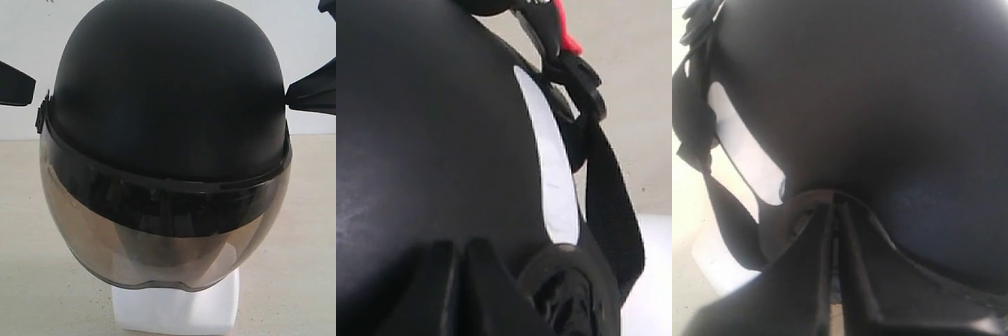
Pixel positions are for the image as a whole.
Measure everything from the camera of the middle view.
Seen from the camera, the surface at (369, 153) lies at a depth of 110 mm.
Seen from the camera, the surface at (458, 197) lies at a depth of 118 mm.
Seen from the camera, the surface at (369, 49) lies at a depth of 119 mm.
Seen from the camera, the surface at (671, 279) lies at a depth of 338 mm.
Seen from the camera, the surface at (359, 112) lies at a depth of 112 mm.
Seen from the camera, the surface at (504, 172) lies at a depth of 127 mm.
